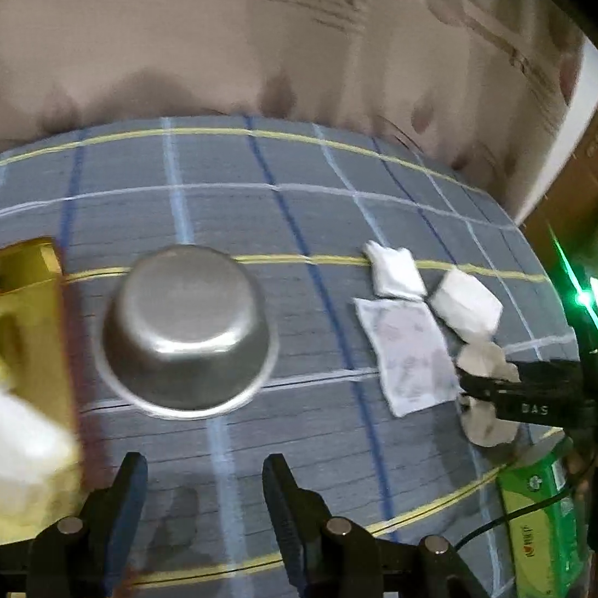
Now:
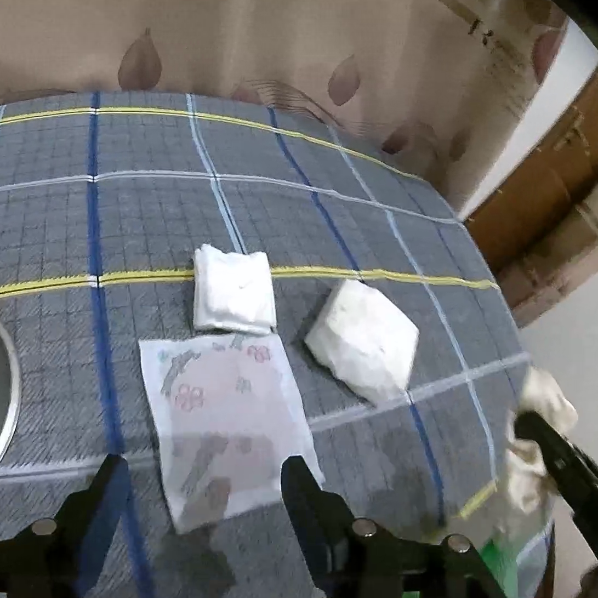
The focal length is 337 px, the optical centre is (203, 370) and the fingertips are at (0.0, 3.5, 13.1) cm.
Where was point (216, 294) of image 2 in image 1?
[392, 273]
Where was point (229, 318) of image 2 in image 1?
[401, 289]
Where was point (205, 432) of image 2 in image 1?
[403, 355]
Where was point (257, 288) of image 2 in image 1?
[411, 271]
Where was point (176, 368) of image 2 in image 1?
[378, 316]
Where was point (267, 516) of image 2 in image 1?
[446, 409]
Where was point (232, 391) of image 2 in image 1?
[412, 332]
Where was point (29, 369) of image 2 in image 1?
[279, 313]
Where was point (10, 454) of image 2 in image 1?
[278, 369]
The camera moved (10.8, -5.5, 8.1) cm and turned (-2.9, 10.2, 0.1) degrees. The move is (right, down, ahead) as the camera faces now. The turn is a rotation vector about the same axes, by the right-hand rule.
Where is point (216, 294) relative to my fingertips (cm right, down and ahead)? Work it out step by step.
Match in image 1: (392, 273)
Lens distortion: too large to triangulate
Depth by eye ≈ 18.2 cm
Right of the camera = (x - centre x) · depth / focal length = (216 - 203) · 18.2 / 337 = 0.7 cm
Down from the camera = (y - centre y) · depth / focal length = (294 - 370) · 18.2 / 337 = -4.1 cm
From the fingertips = (right, down, depth) - fingertips = (0.7, -4.1, 18.2) - (0.0, 3.5, 13.1) = (0.7, -7.6, 5.1) cm
Between the fingers? no
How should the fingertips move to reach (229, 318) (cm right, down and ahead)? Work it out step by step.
Match in image 1: (401, 289)
Lens distortion: too large to triangulate
Depth by eye ≈ 18.8 cm
Right of the camera = (x - centre x) · depth / focal length = (229 - 203) · 18.8 / 337 = 1.5 cm
Down from the camera = (y - centre y) · depth / focal length = (318 - 370) · 18.8 / 337 = -2.9 cm
From the fingertips = (right, down, depth) - fingertips = (1.5, -2.9, 18.8) - (0.0, 3.5, 13.1) = (1.5, -6.4, 5.7) cm
Between the fingers? no
